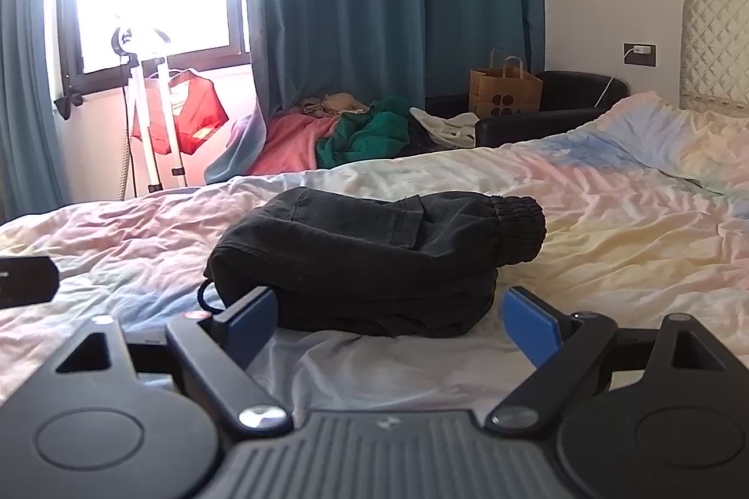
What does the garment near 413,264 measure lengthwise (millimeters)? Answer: Approx. 280 millimeters.
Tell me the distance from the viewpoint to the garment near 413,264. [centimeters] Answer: Approx. 38.1 centimeters.
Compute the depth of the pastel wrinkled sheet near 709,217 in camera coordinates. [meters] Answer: Approx. 0.566 meters.
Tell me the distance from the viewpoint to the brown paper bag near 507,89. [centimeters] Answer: Approx. 178.2 centimeters.
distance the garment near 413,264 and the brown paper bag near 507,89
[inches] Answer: Approx. 61.5 inches.
